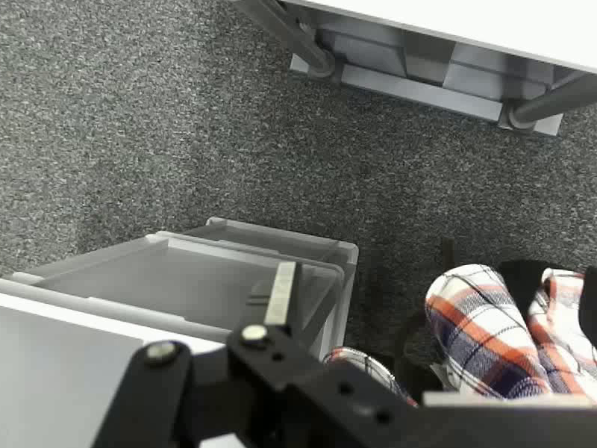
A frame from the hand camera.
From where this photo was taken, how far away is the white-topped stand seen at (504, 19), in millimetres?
459 mm

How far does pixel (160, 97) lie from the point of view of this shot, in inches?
51.8 in

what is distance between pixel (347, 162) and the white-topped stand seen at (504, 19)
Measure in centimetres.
77.1 cm

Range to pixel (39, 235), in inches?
56.9 in

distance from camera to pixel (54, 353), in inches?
31.1 in

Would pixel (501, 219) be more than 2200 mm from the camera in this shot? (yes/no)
no

